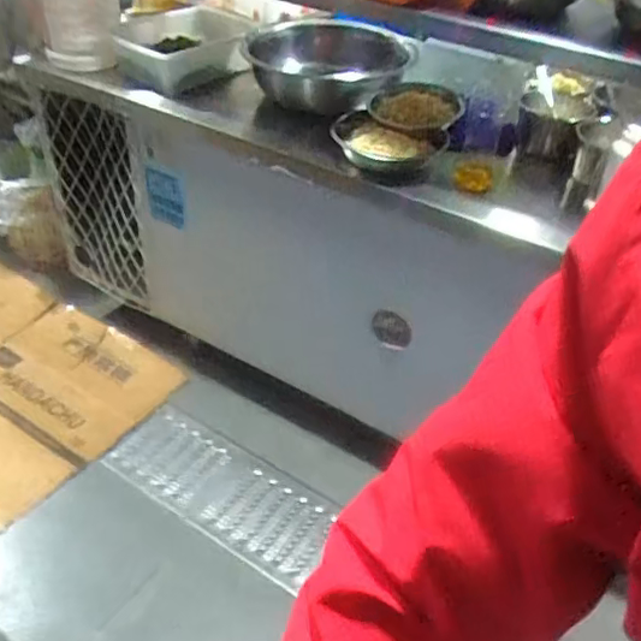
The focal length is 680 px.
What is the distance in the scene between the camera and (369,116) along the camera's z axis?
133.5 centimetres

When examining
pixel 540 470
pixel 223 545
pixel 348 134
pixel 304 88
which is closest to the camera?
pixel 540 470

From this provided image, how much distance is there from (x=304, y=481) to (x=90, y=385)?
0.736 meters

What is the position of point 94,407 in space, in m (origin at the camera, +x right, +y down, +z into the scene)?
(-0.657, 0.251, 1.991)

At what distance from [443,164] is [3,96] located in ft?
5.402

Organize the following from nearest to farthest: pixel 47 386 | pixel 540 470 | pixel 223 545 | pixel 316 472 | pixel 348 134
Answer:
pixel 540 470 < pixel 348 134 < pixel 223 545 < pixel 316 472 < pixel 47 386

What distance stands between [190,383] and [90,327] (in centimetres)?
41.0

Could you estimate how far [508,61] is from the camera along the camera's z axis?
3.944ft

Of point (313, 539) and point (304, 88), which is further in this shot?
point (313, 539)

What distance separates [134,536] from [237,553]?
0.243 m

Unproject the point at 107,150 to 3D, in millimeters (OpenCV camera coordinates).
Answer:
(-551, -439, 1770)

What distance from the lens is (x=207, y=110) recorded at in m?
1.540

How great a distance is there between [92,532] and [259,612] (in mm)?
443

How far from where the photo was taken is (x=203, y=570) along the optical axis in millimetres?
1537

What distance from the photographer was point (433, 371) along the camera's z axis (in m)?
1.570

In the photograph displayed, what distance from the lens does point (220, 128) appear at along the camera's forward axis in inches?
61.38

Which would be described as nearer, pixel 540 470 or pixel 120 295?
pixel 540 470

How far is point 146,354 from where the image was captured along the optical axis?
208.7 centimetres

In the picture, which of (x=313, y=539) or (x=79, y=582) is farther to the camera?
(x=313, y=539)

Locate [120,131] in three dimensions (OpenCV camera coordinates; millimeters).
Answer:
(-496, -469, 1700)

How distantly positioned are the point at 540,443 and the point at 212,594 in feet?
4.420

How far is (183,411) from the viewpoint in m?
1.930

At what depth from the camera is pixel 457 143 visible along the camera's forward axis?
1.276m
